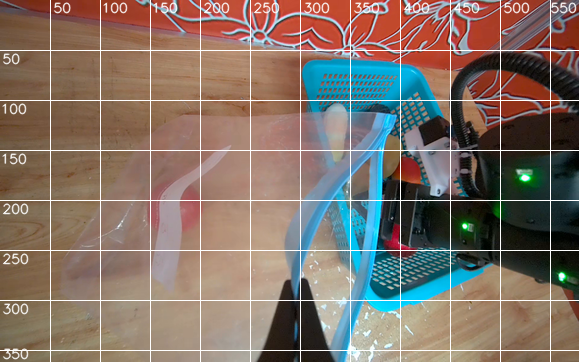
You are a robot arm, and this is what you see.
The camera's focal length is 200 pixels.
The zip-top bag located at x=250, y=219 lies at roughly 332mm from the camera.
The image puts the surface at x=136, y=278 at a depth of 270mm.
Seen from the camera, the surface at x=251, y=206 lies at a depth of 339mm.
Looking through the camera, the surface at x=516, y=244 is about 166mm away.
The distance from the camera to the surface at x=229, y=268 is 303mm.
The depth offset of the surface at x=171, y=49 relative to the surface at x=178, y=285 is 112mm.
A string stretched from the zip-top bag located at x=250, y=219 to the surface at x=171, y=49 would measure 344mm.
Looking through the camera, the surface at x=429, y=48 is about 572mm away.
